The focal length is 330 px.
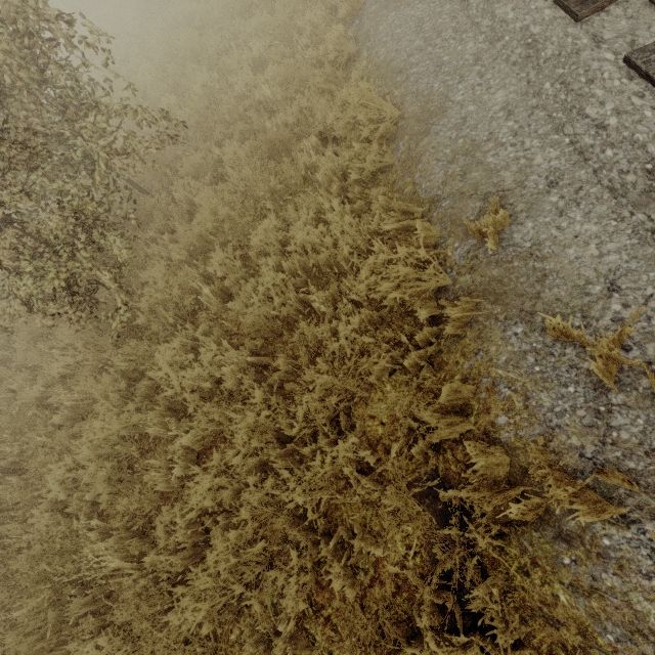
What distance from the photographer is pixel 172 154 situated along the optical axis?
19.0ft

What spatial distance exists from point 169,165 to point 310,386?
5613 millimetres

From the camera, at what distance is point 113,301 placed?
4320 millimetres

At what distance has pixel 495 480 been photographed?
2.25 metres

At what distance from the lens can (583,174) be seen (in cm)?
258

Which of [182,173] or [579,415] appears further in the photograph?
[182,173]

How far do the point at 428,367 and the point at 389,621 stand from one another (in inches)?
71.6

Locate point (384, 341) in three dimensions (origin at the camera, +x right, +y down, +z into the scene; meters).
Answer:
(0.57, 0.14, 3.26)

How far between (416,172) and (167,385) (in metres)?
3.71

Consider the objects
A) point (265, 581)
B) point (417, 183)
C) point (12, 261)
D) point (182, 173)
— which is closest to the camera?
point (265, 581)

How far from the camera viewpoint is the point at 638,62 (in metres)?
2.54

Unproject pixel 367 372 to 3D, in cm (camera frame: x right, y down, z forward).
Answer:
(38, 42, 307)

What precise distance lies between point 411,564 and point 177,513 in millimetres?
2120

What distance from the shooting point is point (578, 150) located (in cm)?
266

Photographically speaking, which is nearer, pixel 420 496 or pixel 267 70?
pixel 420 496

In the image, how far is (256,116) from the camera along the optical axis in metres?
5.70

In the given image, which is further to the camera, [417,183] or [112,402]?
[112,402]

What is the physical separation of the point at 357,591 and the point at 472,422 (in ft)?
5.01

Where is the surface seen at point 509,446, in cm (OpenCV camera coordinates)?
(127, 84, 229)

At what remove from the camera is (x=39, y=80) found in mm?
3990

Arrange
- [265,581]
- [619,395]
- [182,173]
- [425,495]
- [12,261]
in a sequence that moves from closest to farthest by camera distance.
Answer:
[619,395]
[425,495]
[265,581]
[12,261]
[182,173]

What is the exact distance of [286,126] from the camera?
531cm

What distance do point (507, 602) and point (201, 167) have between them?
6.55 metres
